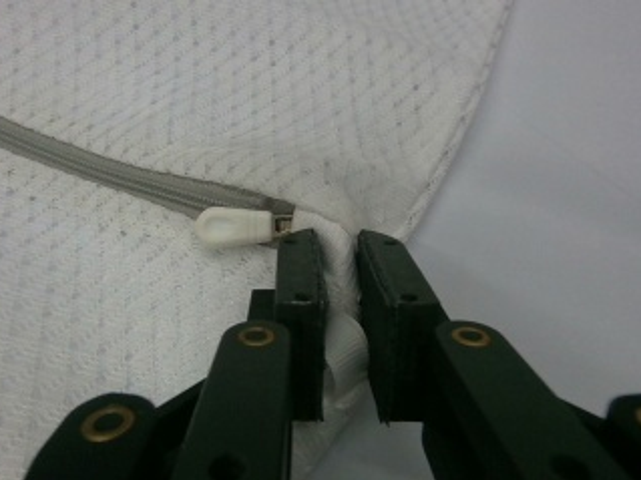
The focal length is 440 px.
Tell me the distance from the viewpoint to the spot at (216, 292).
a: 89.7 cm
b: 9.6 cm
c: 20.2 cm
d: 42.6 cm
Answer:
b
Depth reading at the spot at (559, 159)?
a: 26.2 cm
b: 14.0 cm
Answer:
b
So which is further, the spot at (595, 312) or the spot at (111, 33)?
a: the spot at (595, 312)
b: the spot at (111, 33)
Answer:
b
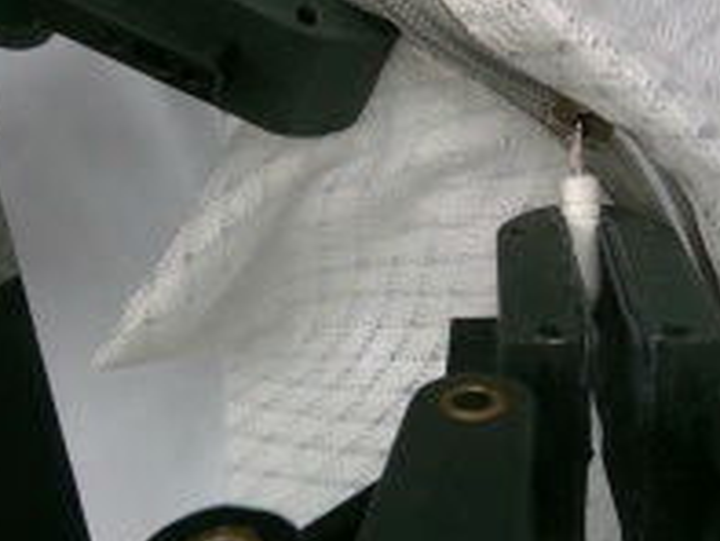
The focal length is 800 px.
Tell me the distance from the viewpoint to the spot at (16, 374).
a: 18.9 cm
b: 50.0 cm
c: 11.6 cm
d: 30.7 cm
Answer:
d
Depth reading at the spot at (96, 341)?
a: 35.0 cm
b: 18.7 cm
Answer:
b
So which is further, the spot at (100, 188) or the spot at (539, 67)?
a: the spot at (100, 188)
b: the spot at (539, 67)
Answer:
a
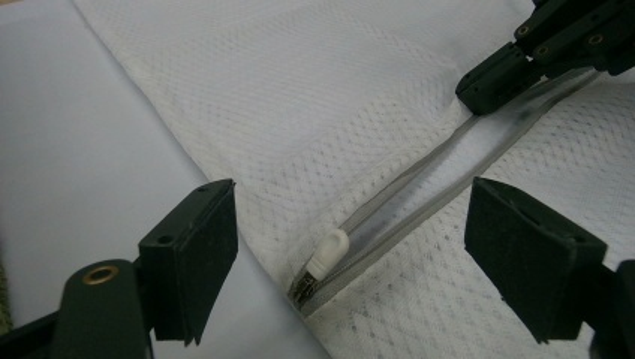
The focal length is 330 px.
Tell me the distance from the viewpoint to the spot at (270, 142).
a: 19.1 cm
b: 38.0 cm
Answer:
a
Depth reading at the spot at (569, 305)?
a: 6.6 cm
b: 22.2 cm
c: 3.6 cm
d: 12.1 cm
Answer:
a
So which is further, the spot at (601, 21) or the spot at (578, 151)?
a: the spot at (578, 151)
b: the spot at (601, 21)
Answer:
a
